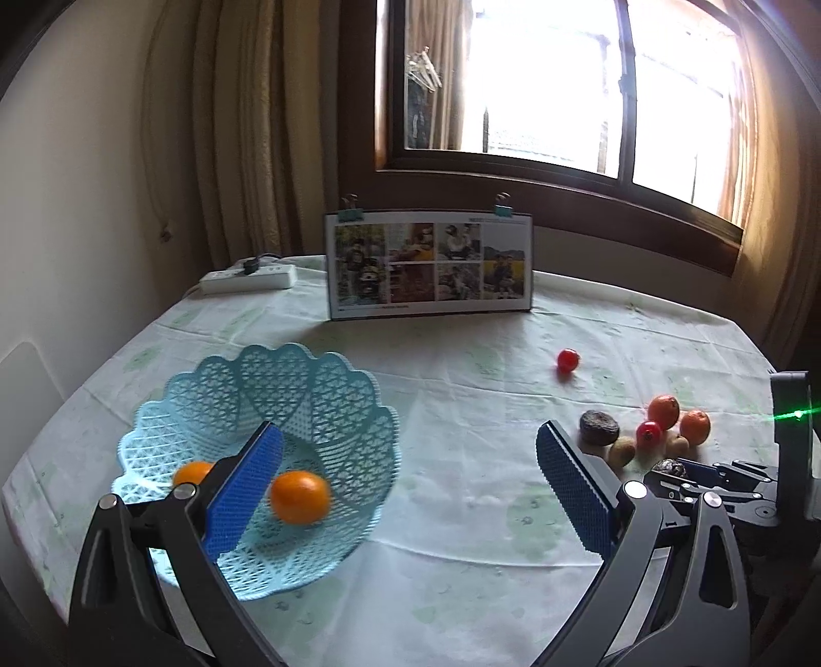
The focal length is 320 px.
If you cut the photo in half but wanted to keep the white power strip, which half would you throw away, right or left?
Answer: right
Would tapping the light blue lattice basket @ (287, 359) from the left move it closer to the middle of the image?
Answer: yes
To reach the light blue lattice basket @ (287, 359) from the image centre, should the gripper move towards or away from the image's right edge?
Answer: away from
